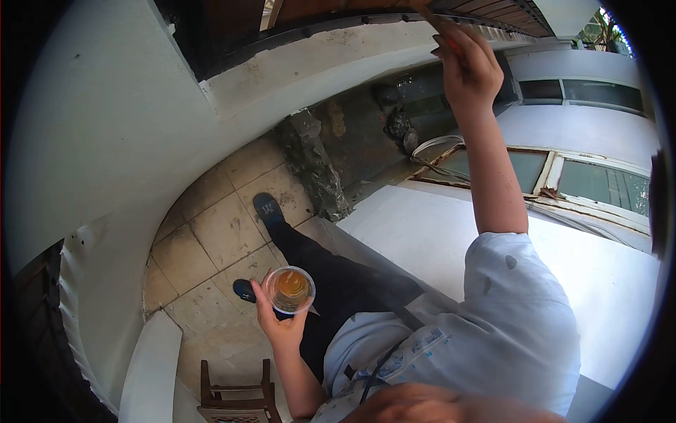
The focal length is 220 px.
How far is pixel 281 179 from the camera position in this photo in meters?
1.120

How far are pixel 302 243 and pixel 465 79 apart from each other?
0.823 meters

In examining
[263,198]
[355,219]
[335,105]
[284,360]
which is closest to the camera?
[284,360]

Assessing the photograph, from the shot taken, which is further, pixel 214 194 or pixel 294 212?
pixel 294 212

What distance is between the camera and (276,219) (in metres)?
1.030

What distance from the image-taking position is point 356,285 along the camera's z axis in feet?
1.738

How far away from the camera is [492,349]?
131mm

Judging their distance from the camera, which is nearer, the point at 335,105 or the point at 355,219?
the point at 355,219

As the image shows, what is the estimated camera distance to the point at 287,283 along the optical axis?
0.422 metres

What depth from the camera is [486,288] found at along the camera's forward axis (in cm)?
21.3

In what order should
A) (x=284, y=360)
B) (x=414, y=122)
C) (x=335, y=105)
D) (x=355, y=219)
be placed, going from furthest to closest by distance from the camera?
(x=414, y=122), (x=335, y=105), (x=355, y=219), (x=284, y=360)

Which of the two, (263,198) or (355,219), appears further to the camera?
(263,198)

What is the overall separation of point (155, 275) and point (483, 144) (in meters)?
1.498

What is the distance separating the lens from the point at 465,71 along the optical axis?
0.581 ft

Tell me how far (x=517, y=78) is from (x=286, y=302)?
377.0cm

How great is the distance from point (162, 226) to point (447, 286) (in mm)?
1274

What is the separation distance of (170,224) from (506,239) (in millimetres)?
1313

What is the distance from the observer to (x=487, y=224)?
0.290m

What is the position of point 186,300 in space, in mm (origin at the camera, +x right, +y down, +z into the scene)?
(-898, 571, 980)

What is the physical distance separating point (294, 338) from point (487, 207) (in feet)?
1.306

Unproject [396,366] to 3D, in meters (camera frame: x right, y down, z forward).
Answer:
(0.080, 0.212, 0.220)

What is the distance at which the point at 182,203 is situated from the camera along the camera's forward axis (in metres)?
0.930

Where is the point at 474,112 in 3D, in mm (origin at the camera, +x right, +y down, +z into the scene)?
(175, -118, 213)
